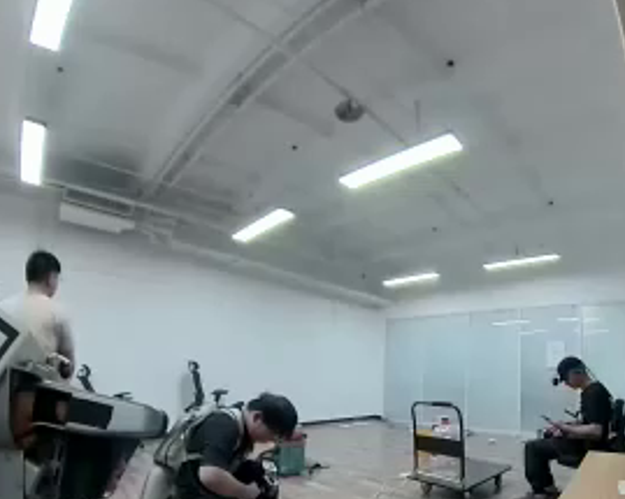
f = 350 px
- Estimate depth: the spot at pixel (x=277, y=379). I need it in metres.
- approximately 5.68 m
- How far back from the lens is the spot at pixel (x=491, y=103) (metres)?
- approximately 3.15 m
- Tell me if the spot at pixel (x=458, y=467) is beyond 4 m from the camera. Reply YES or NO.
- NO
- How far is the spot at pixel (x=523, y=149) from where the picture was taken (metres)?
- approximately 3.61 m
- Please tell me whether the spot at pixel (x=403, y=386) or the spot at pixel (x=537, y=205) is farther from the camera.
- the spot at pixel (x=403, y=386)
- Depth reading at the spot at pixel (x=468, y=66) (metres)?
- approximately 2.84 m
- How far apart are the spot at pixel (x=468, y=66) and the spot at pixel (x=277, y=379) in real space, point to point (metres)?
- approximately 5.06 m
